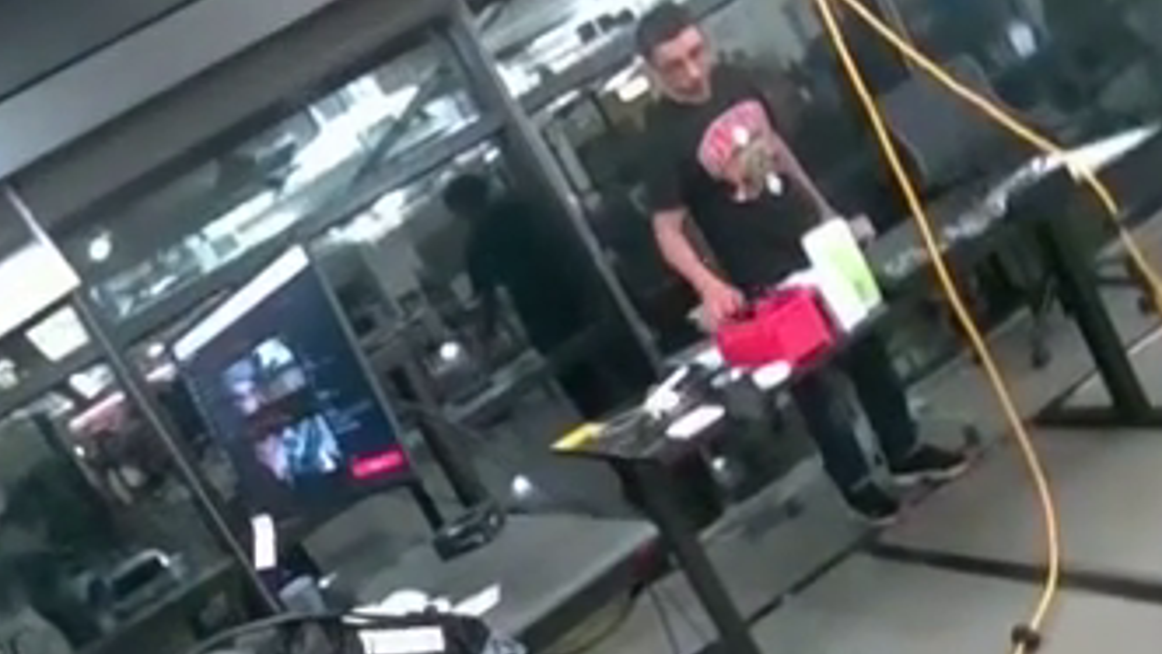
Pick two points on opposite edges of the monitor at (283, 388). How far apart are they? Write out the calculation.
True size ≈ 30.7 cm
Endpoints: (240, 292), (339, 509)
Size in the image = √((339 - 240)² + (509 - 292)²) = 239 px
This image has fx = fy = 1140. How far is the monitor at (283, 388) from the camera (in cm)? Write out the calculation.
Depth = focal length × true size / size in the image = 1140 × 30.7 / 239 = 146.4 cm
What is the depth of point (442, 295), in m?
3.853
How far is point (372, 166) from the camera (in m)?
3.744
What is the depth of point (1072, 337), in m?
3.779
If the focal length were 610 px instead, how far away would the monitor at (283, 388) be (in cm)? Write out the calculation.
Depth = focal length × true size / size in the image = 610 × 30.7 / 239 = 78.4 cm
